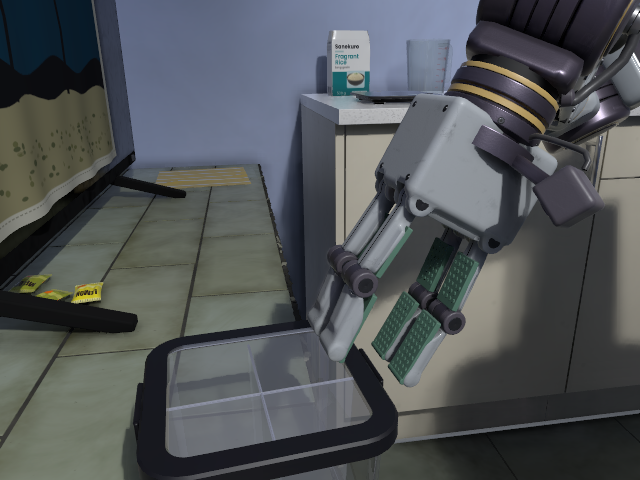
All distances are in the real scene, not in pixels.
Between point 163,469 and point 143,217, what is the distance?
87.0cm

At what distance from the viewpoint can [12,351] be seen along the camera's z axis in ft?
1.834

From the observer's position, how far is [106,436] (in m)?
0.428

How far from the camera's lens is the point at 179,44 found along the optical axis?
4.880 feet

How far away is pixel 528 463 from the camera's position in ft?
4.390

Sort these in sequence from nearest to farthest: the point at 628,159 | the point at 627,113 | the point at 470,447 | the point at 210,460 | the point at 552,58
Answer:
the point at 210,460 < the point at 552,58 < the point at 627,113 < the point at 628,159 < the point at 470,447

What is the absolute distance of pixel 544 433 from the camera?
144.6cm

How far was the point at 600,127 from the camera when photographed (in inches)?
23.81

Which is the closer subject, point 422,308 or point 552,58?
point 552,58

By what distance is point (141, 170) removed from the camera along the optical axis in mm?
1545

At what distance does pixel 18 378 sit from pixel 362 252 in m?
0.400

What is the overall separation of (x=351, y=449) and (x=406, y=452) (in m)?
1.228

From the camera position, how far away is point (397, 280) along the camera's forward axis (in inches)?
46.69

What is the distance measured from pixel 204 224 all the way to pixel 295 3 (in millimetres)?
841

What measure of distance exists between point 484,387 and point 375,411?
44.94 inches

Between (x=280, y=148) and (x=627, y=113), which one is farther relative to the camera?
(x=280, y=148)

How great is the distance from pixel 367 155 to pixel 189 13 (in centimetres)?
77.0

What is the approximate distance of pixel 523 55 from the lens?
0.280m

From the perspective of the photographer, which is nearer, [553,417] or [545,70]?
[545,70]

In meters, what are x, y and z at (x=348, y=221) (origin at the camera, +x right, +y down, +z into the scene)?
(0.062, -0.041, 1.121)

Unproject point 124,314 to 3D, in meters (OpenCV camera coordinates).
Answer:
(-0.231, 0.088, 0.605)

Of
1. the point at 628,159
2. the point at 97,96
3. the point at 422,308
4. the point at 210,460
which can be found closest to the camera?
the point at 210,460

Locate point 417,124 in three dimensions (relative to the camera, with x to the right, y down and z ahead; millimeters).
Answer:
(57, -68, 300)
